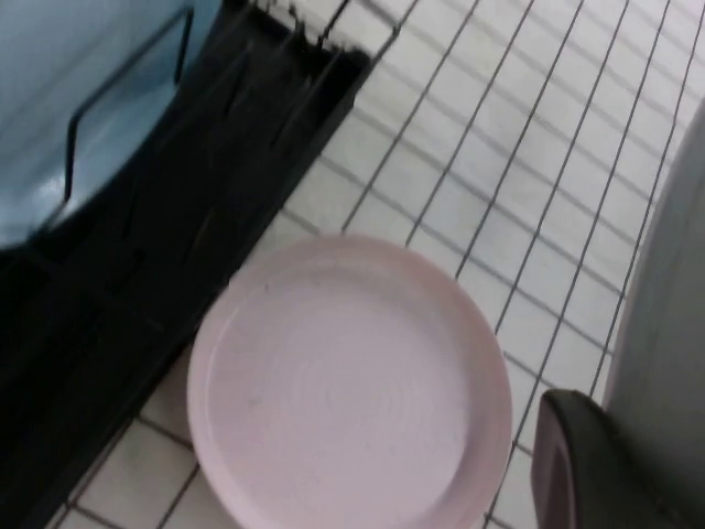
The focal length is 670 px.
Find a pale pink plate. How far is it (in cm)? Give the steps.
Pixel: (347, 385)
Opposite edges: (187, 382), (508, 382)
Apparent span = 508 − 187 = 321 px
True span ≈ 18.9 cm
Distance = focal length × true span / apparent span = 670 × 18.9 / 321 = 39.4 cm
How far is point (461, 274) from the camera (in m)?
0.45
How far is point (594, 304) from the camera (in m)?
0.49
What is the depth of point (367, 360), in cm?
39.3
